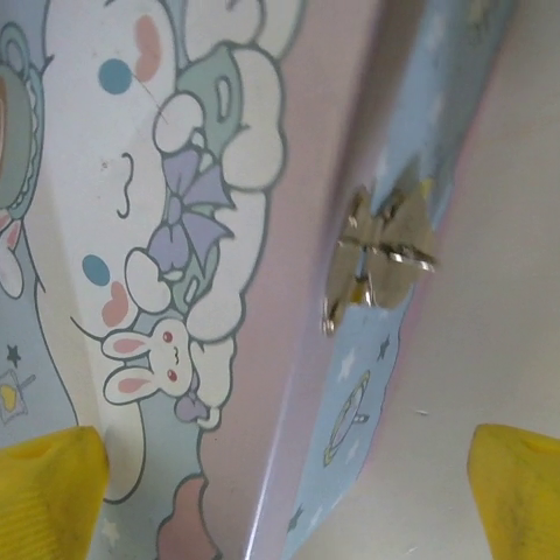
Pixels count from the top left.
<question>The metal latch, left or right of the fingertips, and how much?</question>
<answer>Right 19 mm.</answer>
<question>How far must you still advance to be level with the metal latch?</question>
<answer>About 13 mm.</answer>
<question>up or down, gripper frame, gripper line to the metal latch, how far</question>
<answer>Up 40 mm.</answer>
